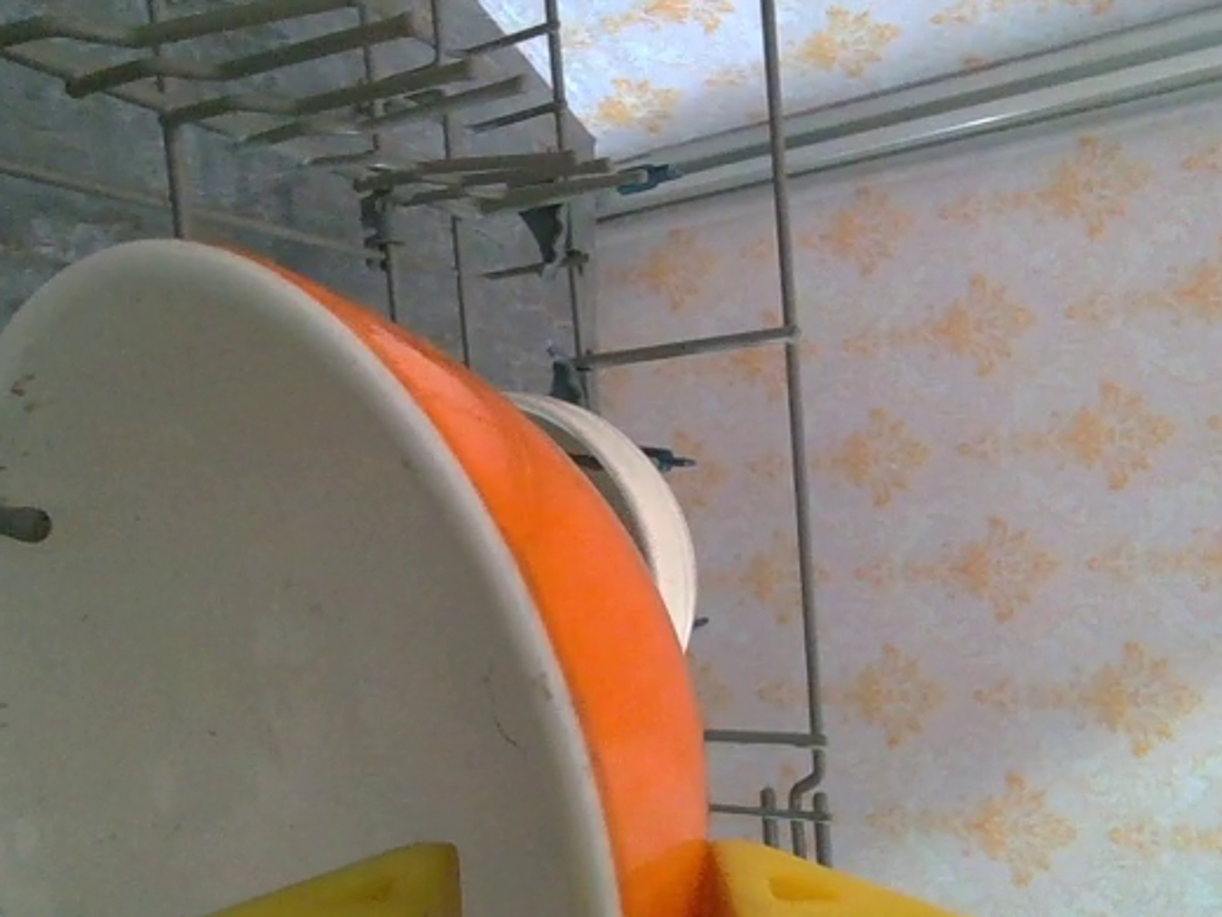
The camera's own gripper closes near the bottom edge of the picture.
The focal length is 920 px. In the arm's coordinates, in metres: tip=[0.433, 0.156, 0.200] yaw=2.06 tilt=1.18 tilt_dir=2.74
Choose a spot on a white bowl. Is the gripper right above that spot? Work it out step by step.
White bowl: pixel (632, 488)
Spot straight below the gripper: (30, 825)
Offset right in the image ≈ 0.139 m
Offset up in the image ≈ 0.076 m
Image right, in the arm's axes = (cos(yaw), sin(yaw)) = (cos(2.06), sin(2.06)) = (-0.470, 0.883)
Image up, in the arm's axes = (-sin(yaw), cos(yaw)) = (-0.883, -0.470)
Move = offset right × image right + offset up × image up = 0.139 × (-0.470, 0.883) + 0.076 × (-0.883, -0.470) = (-0.132, 0.087) m
Target = tip + move = (0.433, 0.156) + (-0.132, 0.087) = (0.301, 0.243) m
Distance to move = √((-0.132)² + 0.087²) = 0.158 m
Lined up (within 0.02 m)? 0.158 ≥ 0.02, so no
